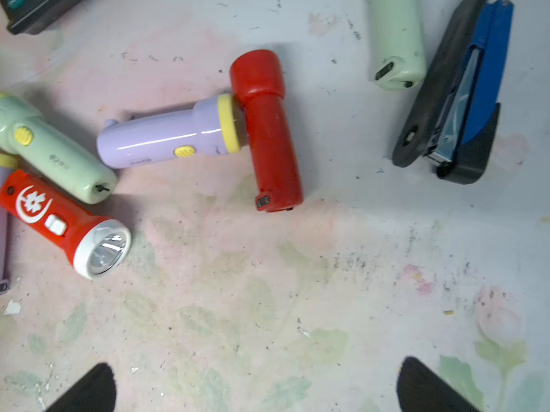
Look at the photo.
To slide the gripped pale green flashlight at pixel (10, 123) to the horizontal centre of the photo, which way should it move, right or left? Right.
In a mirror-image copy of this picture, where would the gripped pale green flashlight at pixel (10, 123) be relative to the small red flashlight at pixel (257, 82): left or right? Right.
